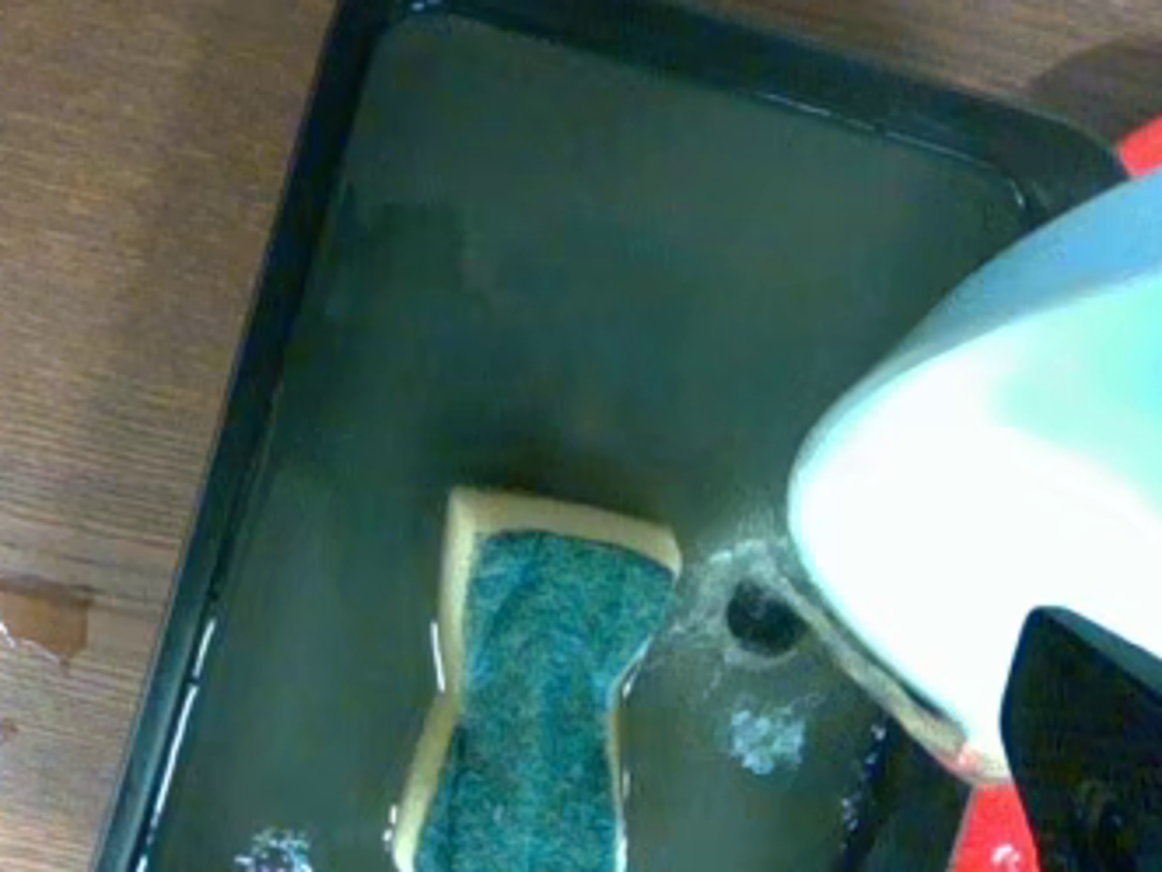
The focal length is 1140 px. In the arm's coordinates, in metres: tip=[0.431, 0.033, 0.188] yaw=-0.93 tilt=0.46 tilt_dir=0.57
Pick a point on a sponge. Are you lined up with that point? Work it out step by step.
Sponge: at (558, 569)
Spot straight below the gripper: (425, 408)
Error right in the picture ≈ 0.031 m
Error up in the picture ≈ -0.034 m
Picture right, in the arm's axes = (cos(yaw), sin(yaw)) = (cos(-0.93), sin(-0.93)) = (0.598, -0.802)
Picture up, in the arm's axes = (-sin(yaw), cos(yaw)) = (0.802, 0.598)
Move = error right × picture right + error up × picture up = 0.031 × (0.598, -0.802) + (-0.034) × (0.802, 0.598) = (-0.009, -0.045) m
Target = tip + move = (0.431, 0.033) + (-0.009, -0.045) = (0.422, -0.012) m
Length of the move = √((-0.009)² + (-0.045)²) = 0.046 m
Lined up (within 0.02 m)? 0.046 ≥ 0.02, so no
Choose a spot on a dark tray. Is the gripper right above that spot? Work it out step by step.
Dark tray: at (635, 215)
Spot straight below the gripper: (425, 408)
Error right in the picture ≈ 0.053 m
Error up in the picture ≈ 0.051 m
Picture right, in the arm's axes = (cos(yaw), sin(yaw)) = (cos(-0.93), sin(-0.93)) = (0.598, -0.802)
Picture up, in the arm's axes = (-sin(yaw), cos(yaw)) = (0.802, 0.598)
Move = error right × picture right + error up × picture up = 0.053 × (0.598, -0.802) + 0.051 × (0.802, 0.598) = (0.073, -0.012) m
Target = tip + move = (0.431, 0.033) + (0.073, -0.012) = (0.504, 0.021) m
Length of the move = √(0.073² + (-0.012)²) = 0.074 m
Lined up (within 0.02 m)? 0.074 ≥ 0.02, so no
